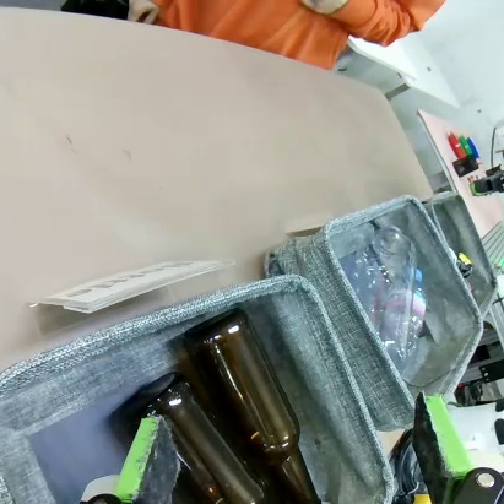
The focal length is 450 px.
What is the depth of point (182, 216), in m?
0.40
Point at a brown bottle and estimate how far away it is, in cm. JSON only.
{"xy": [226, 352], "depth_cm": 32.3}
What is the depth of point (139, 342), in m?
0.31
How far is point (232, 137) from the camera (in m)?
0.49
